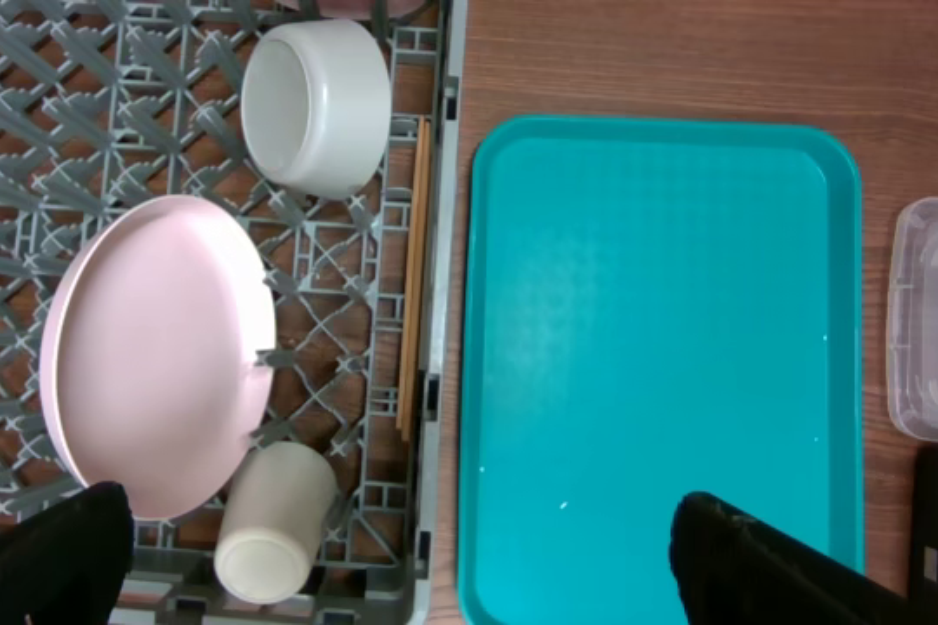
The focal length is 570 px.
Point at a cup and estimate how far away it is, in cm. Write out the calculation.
Position in the image: (273, 523)
Endpoints: (226, 506), (322, 539)
Apparent size = sqrt((322 - 226)**2 + (539 - 506)**2) = 102 px
Physical size ~ 6.3 cm
Depth = focal length * physical size / apparent size = 570 * 6.3 / 102 = 35.2 cm
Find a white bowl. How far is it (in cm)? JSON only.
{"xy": [318, 105], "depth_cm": 32.6}
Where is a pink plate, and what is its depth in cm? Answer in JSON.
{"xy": [162, 372], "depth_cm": 32.9}
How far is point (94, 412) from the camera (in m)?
0.28
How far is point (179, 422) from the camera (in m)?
0.34
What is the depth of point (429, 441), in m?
0.34
